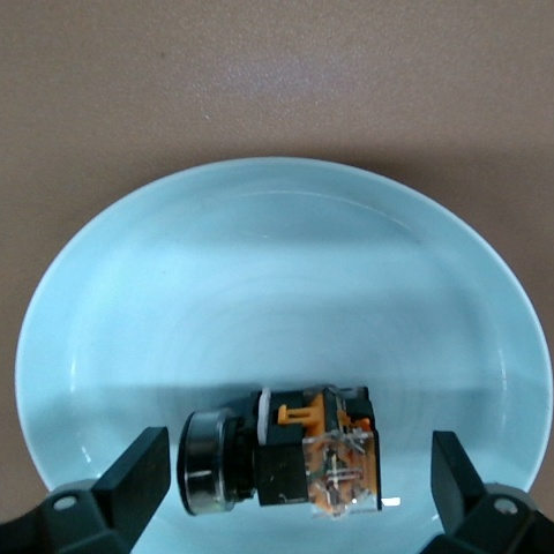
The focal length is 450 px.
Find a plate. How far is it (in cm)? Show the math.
Location: (234, 277)
Endpoints: (17, 356), (547, 356)
Size in pixels = 547 - 17 = 530 px
Actual size ~ 17.4 cm
Depth = focal length * actual size / size in pixels = 450 * 17.4 / 530 = 14.8 cm
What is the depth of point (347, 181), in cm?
13.5
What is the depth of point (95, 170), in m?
0.14
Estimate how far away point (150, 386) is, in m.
0.17
